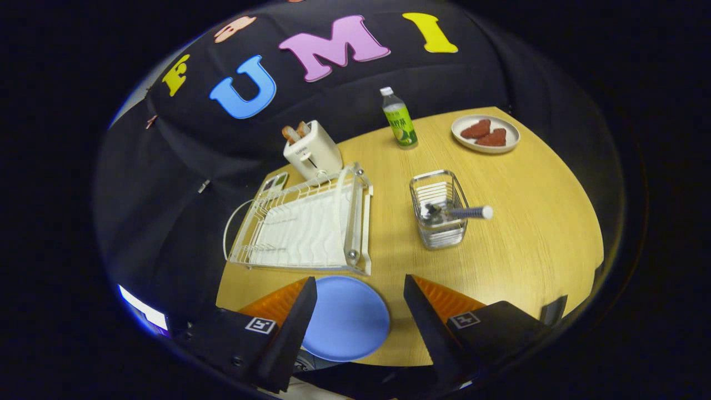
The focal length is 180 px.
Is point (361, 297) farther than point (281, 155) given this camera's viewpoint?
No

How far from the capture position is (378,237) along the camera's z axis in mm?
352

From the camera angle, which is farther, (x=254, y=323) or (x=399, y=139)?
(x=399, y=139)

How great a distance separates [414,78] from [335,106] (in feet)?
1.119

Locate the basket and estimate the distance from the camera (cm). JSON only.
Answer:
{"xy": [439, 209], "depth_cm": 30.5}

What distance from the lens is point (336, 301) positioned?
28.8 centimetres

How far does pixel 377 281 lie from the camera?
290mm

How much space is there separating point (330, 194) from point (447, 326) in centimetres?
45.1

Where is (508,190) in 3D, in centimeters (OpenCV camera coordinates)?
(29.8, -3.9, 27.6)

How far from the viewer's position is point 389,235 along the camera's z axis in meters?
0.343

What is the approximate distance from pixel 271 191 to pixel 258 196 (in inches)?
4.06

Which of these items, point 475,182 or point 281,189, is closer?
point 475,182

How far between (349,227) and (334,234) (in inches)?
3.87

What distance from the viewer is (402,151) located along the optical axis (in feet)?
1.620

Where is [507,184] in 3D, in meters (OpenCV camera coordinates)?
(0.306, -0.055, 0.283)

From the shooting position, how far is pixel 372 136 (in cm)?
62.9

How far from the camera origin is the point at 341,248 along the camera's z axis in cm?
24.2

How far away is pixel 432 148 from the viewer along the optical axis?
1.472 feet
